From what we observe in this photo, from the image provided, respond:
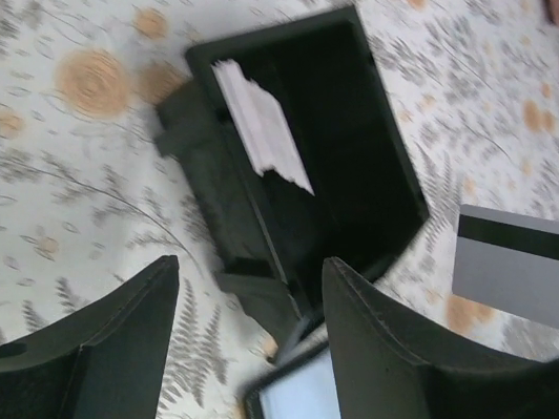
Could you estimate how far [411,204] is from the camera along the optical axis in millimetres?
287

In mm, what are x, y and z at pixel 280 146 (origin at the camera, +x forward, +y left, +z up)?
(231, 0, 32)

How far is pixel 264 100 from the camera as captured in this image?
0.23m

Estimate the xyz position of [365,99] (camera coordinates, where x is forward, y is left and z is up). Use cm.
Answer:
(27.6, -5.2, 6.7)

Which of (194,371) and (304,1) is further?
(304,1)

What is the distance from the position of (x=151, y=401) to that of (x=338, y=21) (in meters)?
0.22

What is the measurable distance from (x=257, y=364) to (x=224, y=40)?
0.20 metres

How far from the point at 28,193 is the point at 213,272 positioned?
116 millimetres

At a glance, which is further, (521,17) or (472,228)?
(521,17)

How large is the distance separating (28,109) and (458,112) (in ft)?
1.26

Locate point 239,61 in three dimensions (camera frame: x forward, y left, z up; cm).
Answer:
(22.6, 2.0, 7.5)

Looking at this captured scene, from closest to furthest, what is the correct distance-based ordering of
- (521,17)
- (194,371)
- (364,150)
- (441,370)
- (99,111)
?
(441,370) → (99,111) → (194,371) → (364,150) → (521,17)

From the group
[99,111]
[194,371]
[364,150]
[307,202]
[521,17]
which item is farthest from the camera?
[521,17]

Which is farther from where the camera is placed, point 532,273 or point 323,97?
point 323,97

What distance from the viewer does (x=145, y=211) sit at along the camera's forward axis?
0.26 meters

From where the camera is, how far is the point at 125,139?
258 mm

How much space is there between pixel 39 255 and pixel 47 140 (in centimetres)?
6.1

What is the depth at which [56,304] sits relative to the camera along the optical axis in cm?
23.0

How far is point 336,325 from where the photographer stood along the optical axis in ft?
0.40

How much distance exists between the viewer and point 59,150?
0.24 m

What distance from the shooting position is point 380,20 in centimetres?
39.7

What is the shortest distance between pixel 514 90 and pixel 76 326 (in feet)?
1.82

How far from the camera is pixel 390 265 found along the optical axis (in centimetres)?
30.0
